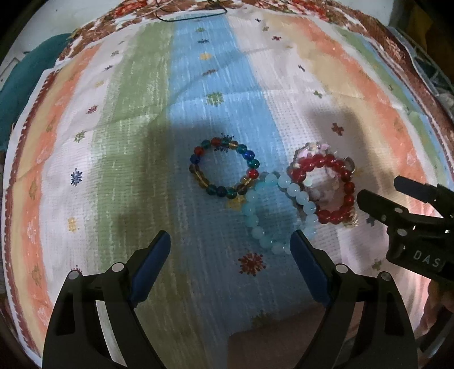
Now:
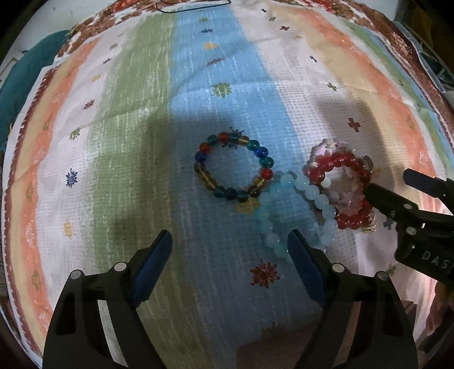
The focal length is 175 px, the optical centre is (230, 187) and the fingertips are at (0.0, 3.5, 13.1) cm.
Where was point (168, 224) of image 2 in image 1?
[166, 219]
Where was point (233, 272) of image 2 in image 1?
[223, 260]
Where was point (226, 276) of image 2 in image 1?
[217, 265]
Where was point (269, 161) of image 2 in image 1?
[256, 162]
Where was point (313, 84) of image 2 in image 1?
[300, 92]
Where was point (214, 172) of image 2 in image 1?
[207, 172]
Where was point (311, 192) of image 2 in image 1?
[292, 189]
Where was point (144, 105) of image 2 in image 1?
[145, 112]
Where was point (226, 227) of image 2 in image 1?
[218, 220]
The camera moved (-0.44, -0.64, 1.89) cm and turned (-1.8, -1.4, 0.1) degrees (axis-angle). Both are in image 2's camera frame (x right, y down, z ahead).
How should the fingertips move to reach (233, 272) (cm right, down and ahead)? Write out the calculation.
Match in image 1: (223, 260)
Lens distortion: too large to triangulate
Depth by eye ≈ 12.0 cm
Right of the camera ≈ 0.3 cm
Down from the camera ≈ 6.3 cm
From the fingertips = (right, down, depth) - fingertips = (0.3, 6.3, 12.0) - (0.0, 3.5, 13.1) = (0.3, 2.8, -1.1) cm
Is that point where the fingertips would close? no
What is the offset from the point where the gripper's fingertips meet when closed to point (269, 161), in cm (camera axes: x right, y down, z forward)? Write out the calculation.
Match in image 1: (256, 162)
Lens distortion: small
Without the rotation = (256, 162) rotated by (1.8, 1.4, -0.1) degrees = (260, 156)
Disparity in x = 260 - 269 = -9 px, too small to triangulate
Depth by eye ≈ 14.0 cm
Right of the camera ≈ 3.3 cm
Down from the camera ≈ -2.2 cm
From the fingertips = (right, down, depth) - fingertips = (3.3, -2.2, 14.0) - (0.0, 3.5, 13.1) = (3.3, -5.7, 0.9) cm
Is that point where the fingertips would close? no
